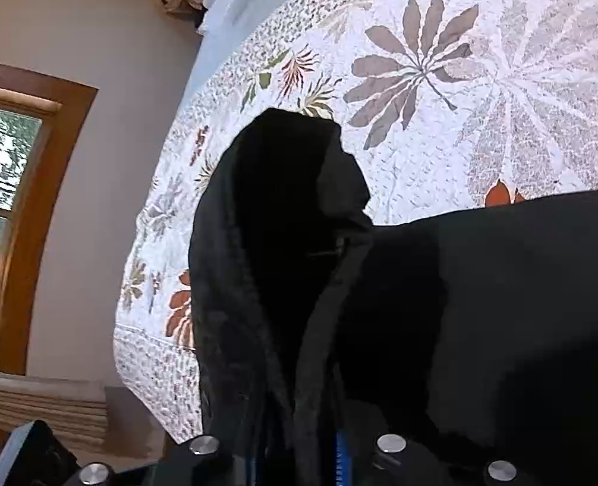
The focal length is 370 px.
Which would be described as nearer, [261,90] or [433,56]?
[433,56]

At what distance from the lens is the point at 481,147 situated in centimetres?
20.5

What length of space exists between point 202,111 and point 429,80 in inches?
25.83

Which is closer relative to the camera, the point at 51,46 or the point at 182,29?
the point at 51,46

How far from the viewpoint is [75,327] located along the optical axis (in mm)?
1294

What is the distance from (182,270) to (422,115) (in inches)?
17.63

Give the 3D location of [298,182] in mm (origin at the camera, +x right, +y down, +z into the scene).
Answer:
(0, -22, 128)

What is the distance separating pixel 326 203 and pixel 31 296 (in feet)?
5.149

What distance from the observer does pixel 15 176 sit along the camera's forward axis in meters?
1.287

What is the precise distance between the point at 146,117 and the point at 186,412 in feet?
5.219

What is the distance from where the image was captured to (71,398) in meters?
1.070

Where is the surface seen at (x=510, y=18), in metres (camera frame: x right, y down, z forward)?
(0.156, -0.172, 0.200)

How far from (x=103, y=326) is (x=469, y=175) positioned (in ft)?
5.058

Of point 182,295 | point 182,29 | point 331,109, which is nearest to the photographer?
point 331,109

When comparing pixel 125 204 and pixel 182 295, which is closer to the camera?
pixel 182 295

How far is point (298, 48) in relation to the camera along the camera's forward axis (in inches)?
19.67

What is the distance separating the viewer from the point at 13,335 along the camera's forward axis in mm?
1130

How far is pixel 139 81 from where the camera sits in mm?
1620

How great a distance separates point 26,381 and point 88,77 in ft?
4.642

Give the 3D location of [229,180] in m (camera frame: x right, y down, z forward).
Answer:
(-0.023, -0.021, 0.118)

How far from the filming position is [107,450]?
1.144m

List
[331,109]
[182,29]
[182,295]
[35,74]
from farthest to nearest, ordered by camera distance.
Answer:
1. [182,29]
2. [35,74]
3. [182,295]
4. [331,109]

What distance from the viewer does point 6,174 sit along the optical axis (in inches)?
49.64
